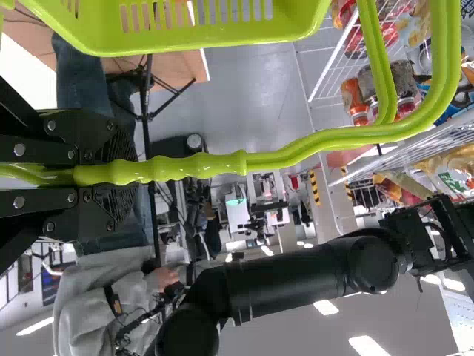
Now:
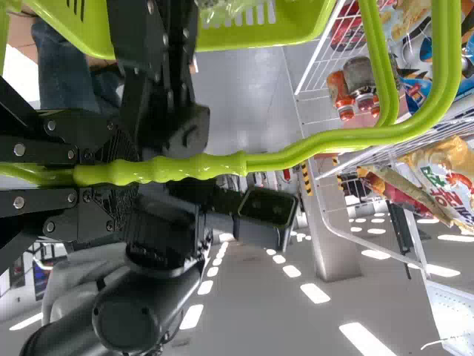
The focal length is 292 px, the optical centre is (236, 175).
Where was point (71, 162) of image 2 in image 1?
on the gripper
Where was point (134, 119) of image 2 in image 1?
moved
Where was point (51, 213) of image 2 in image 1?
on the gripper
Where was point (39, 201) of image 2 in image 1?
on the gripper
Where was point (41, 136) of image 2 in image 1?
on the gripper
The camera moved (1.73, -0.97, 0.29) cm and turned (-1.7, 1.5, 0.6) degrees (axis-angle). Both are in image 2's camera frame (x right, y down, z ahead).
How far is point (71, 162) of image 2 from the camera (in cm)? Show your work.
In image 1: it moves with the camera, so can't triangulate
Depth by eye ≈ 14.1 cm
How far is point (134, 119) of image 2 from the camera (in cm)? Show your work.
In image 1: it moved, so can't triangulate
Depth by eye ≈ 20.2 cm
